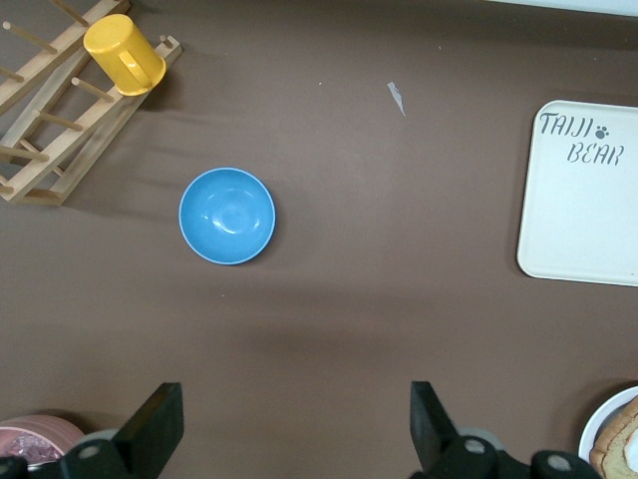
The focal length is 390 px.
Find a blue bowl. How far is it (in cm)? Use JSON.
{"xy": [226, 207], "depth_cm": 56.9}
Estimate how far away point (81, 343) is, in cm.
60.5
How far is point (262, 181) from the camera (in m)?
0.584
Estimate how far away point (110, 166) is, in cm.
58.4
